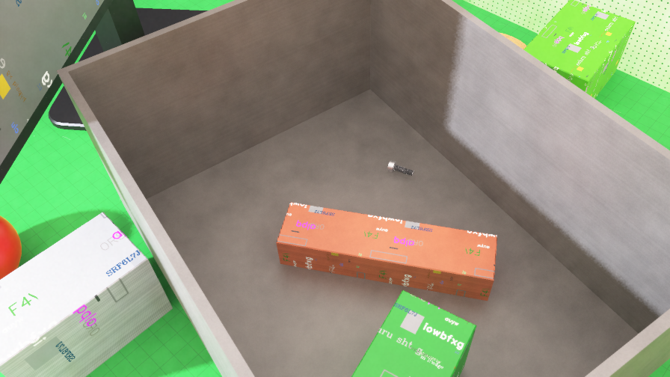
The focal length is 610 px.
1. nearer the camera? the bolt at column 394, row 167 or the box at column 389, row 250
the box
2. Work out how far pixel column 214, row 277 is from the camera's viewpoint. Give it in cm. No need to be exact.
54 cm
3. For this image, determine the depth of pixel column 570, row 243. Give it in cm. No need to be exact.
51 cm
